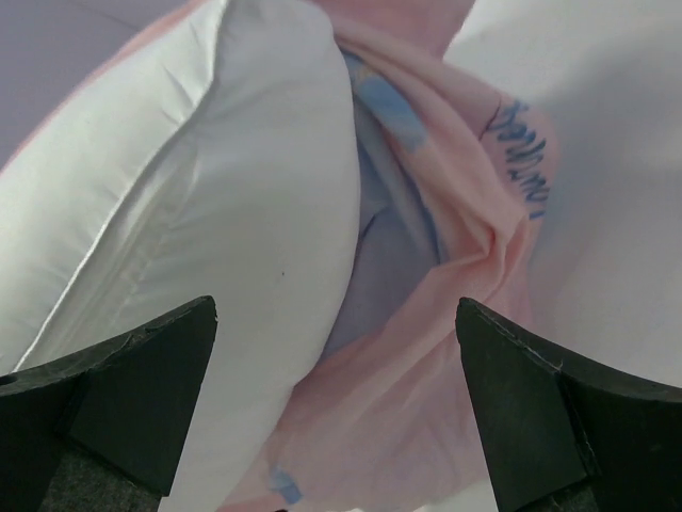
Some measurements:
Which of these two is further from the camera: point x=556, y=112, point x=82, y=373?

point x=556, y=112

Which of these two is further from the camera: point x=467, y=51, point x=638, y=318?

point x=467, y=51

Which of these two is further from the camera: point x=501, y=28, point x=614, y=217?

point x=501, y=28

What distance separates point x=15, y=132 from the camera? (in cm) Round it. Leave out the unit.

66

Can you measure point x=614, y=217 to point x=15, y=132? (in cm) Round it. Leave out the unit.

83

